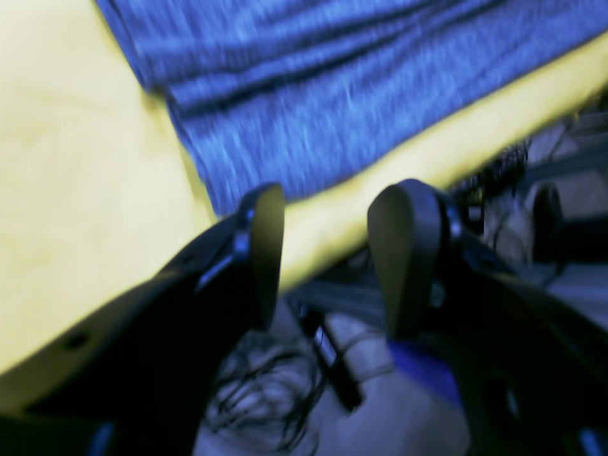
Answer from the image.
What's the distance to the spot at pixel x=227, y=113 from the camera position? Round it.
That's 0.18 m.
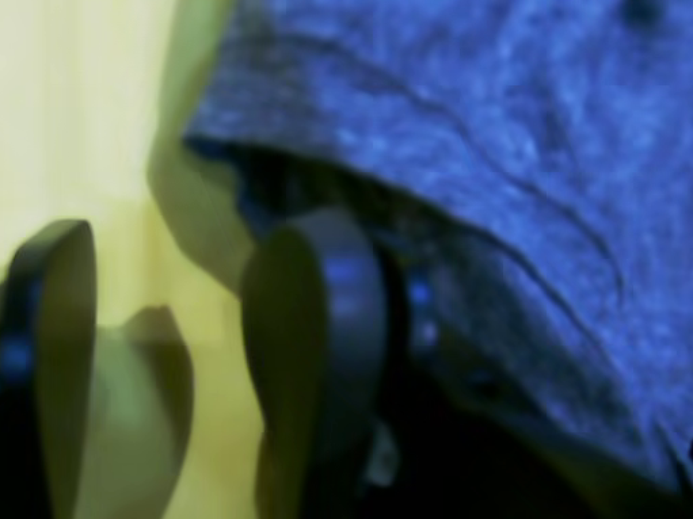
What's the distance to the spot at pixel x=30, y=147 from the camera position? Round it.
That's 0.12 m.
